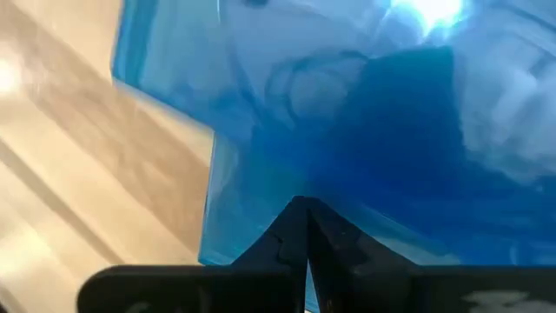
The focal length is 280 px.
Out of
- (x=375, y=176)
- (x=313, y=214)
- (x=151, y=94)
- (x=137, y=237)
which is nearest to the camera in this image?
(x=313, y=214)

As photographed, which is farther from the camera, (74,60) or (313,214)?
(74,60)

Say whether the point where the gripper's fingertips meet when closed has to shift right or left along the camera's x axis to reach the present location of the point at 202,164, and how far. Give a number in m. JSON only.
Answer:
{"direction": "left", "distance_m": 0.048}

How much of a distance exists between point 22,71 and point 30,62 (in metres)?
0.011

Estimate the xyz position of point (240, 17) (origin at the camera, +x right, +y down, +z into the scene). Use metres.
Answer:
(-0.016, -0.058, 0.116)

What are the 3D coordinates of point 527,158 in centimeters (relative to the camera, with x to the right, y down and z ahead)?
(8.0, 0.0, 9.1)

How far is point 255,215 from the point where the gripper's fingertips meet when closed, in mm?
33

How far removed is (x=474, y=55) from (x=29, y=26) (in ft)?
0.740

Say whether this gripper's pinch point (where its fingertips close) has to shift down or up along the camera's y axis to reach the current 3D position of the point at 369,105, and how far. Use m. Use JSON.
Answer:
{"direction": "up", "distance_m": 0.039}

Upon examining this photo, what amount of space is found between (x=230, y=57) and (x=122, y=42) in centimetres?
6.2

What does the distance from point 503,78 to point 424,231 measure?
59 mm

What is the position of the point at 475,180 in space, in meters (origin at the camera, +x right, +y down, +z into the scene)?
(0.068, 0.007, 0.098)

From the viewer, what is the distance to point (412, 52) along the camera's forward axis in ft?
0.319

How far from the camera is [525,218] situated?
95 mm

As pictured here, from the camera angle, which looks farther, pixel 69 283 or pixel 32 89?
pixel 69 283

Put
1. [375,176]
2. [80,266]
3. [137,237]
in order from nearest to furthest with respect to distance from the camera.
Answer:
[375,176] < [137,237] < [80,266]

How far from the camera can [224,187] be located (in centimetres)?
13.5

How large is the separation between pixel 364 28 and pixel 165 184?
0.388 feet

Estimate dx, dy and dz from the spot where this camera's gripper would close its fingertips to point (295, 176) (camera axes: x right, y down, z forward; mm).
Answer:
(-3, -11, 14)

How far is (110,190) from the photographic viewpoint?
0.163m

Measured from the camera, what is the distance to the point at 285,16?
0.110 m

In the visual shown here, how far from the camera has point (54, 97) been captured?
0.547 feet

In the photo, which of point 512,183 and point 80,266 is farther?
point 80,266

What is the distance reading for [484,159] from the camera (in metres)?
0.096

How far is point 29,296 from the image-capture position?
0.214m

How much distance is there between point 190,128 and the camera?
136mm

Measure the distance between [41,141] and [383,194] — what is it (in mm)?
205
